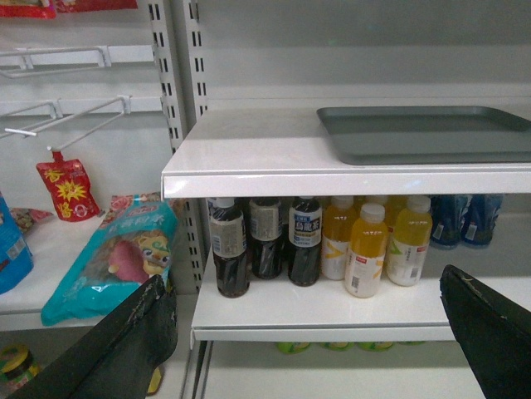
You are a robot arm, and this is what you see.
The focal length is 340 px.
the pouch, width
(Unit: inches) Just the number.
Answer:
3.7
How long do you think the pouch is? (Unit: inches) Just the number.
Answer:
6.9
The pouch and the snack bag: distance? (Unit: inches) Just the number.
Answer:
11.4
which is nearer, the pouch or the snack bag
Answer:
snack bag
